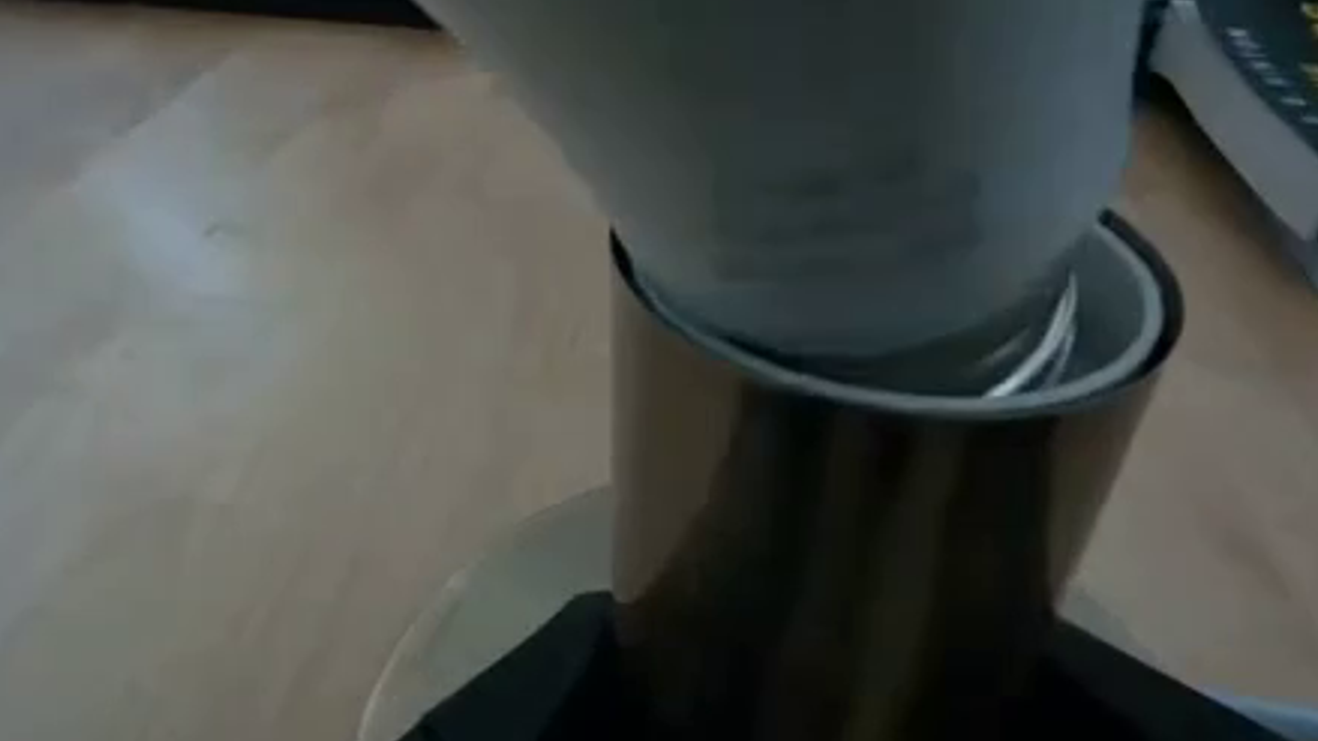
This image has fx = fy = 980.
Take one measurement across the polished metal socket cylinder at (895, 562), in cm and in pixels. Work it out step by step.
Physical size: about 3.6 cm
Endpoints: (616, 562), (1073, 562)
Size in pixels = 1073 - 616 = 457 px
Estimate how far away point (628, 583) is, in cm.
8.3
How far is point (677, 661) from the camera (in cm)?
8.1
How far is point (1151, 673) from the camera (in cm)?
8.5
